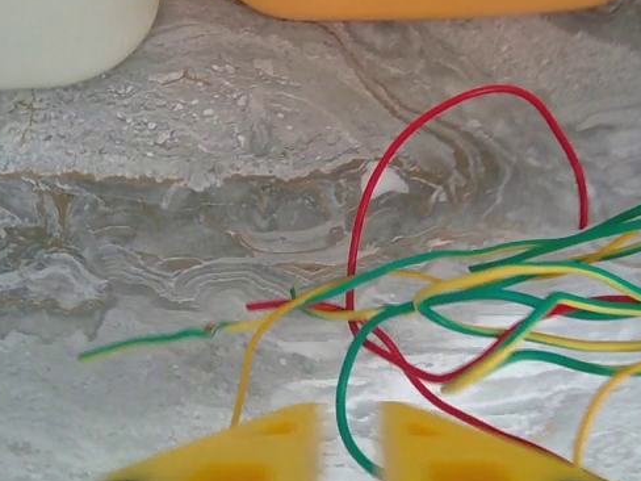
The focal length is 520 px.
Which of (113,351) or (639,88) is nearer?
(113,351)

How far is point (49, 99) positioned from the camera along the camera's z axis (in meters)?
0.220

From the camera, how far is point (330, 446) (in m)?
0.200

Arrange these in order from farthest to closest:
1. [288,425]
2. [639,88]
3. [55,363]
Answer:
[639,88], [55,363], [288,425]

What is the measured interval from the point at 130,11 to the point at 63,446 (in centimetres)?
16.3

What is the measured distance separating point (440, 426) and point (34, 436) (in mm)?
168

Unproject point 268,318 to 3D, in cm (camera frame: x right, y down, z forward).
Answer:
(-2.1, 3.1, 20.8)

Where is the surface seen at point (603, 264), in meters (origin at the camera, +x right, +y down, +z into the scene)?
(0.132, 0.011, 0.234)

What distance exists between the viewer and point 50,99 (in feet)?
0.723

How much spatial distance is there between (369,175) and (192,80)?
0.090 metres

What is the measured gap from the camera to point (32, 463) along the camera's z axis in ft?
0.608

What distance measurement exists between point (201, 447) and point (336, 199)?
0.530ft

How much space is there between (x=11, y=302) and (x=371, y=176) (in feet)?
0.498

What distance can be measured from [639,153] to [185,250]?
226mm

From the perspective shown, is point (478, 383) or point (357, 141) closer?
point (478, 383)

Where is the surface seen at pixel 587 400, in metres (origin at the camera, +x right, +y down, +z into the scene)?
(0.116, 0.069, 0.217)

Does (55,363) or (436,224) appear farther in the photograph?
(436,224)

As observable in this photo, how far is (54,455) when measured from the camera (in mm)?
187

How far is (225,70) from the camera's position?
0.235 m

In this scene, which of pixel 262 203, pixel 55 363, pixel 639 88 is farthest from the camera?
pixel 639 88

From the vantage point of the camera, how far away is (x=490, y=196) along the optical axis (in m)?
0.236

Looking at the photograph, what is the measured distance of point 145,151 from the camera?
0.220 meters

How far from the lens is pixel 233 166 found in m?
0.223
